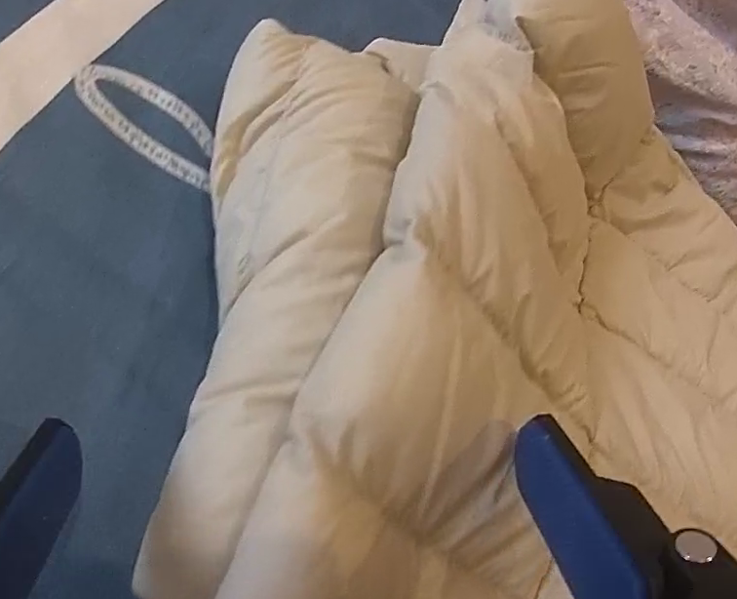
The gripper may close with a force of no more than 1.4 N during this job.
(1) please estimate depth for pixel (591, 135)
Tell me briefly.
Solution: 19.3 centimetres from the camera.
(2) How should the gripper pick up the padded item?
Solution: Gently pinch a fold of the fabric
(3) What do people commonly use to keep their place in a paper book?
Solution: A bookmark
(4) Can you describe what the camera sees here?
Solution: A puffy, cream-coloured quilted item that looks like a padded jacket lies on a blue surface with white markings. Two blue gripper fingers reach in from the bottom of the view, and a patch of pale pinkish fabric shows at the upper right.
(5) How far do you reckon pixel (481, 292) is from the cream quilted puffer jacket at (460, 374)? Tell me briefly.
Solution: Roughly 2.1 centimetres.
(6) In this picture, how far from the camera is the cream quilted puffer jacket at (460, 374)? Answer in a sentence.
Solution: The camera is 12.0 centimetres from the cream quilted puffer jacket at (460, 374).
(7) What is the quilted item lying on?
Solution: It is lying on a blue surface with white markings.
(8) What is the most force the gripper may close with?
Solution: The gripper may close with at most 1.4 N.
